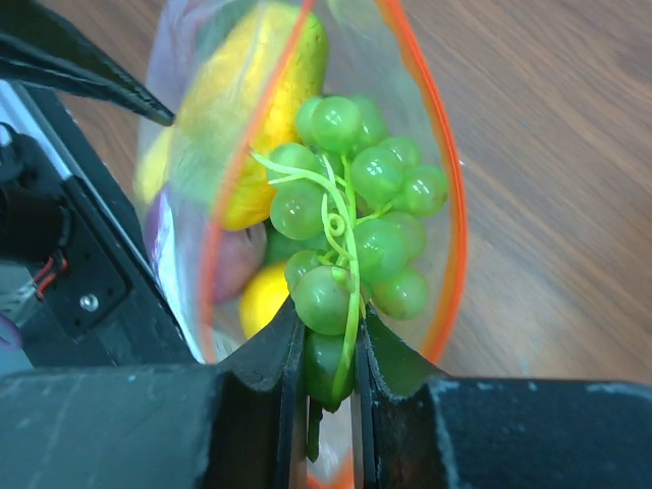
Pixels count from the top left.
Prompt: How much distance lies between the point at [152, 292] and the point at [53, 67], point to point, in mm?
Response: 222 mm

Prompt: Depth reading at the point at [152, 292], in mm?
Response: 338 mm

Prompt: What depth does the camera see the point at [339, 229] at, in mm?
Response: 113 mm

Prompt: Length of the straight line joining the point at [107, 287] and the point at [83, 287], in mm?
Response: 24 mm

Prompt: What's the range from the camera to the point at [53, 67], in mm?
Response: 147 mm

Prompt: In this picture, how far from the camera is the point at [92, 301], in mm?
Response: 337 mm

